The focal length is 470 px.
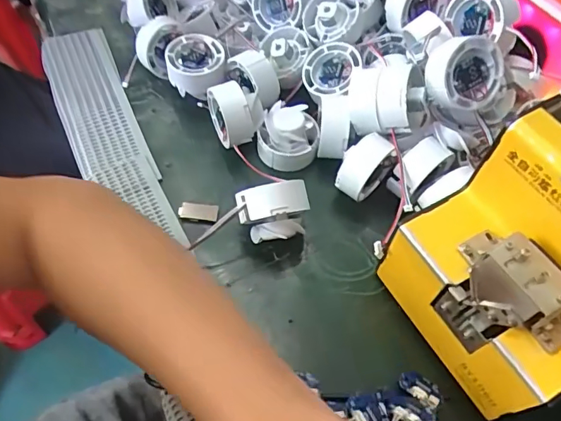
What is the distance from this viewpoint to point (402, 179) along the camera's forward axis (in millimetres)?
370

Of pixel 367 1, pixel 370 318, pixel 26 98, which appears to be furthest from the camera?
pixel 26 98

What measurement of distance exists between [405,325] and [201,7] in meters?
0.36

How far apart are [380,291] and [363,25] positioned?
258 mm

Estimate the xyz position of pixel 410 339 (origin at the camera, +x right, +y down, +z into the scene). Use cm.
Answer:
(9.4, 9.4, 34.4)

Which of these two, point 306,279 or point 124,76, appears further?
point 124,76

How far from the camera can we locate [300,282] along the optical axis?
35.8 centimetres

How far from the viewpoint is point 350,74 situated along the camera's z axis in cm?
41.3

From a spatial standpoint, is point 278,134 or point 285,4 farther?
point 285,4

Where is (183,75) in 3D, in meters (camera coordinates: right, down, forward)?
(-0.085, -0.119, 0.408)

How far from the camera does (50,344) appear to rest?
1.04 meters

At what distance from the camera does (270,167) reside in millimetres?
416

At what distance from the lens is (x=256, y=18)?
461 millimetres

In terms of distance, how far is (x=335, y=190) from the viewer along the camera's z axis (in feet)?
1.33

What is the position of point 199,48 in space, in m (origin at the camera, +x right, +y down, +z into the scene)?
(-0.074, -0.146, 0.422)

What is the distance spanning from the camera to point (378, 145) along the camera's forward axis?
36.7 cm

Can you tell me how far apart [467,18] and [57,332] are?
3.331 feet

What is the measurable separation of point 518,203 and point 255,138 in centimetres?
21.6

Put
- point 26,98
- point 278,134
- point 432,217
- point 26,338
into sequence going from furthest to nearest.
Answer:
point 26,338 > point 26,98 > point 278,134 > point 432,217

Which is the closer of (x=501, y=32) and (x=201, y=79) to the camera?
(x=501, y=32)

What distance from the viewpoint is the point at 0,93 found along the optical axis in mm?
551

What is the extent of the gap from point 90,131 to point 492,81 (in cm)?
34.2

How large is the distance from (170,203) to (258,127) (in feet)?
0.33
